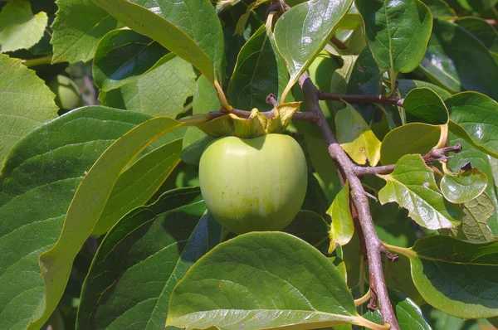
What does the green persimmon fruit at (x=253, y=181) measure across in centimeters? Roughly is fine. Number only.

6

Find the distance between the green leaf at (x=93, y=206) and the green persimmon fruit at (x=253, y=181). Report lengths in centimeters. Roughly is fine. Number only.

9

